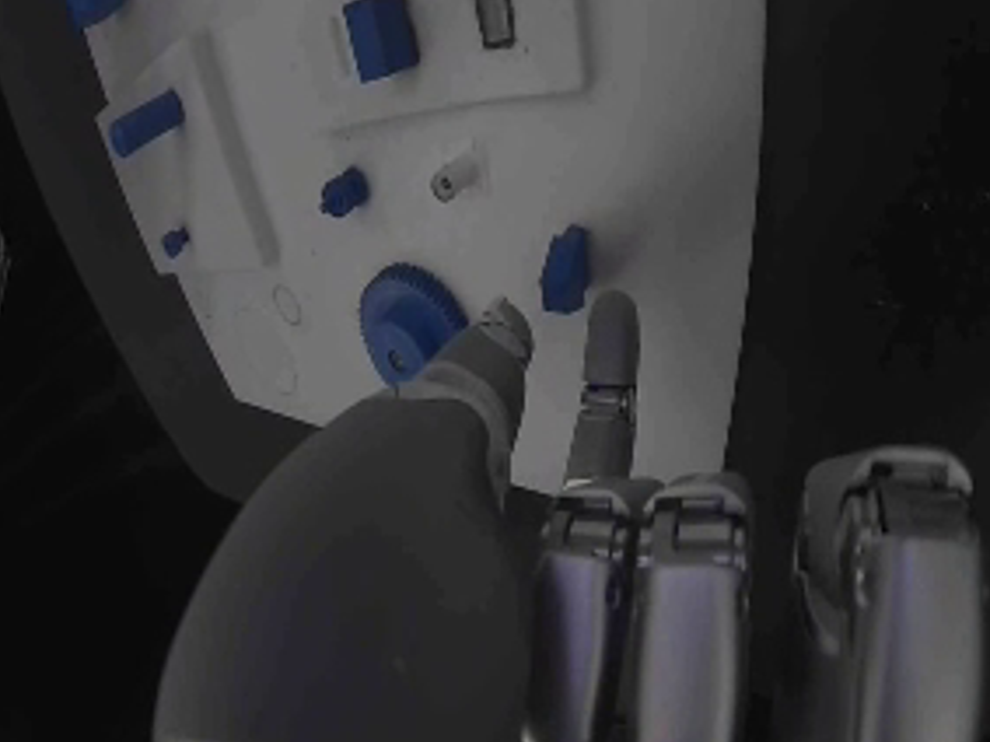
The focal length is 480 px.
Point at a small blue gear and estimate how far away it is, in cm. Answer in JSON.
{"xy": [411, 316], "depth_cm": 20.2}
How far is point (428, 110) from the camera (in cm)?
15.0
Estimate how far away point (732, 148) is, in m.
0.122
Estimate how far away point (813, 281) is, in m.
0.135
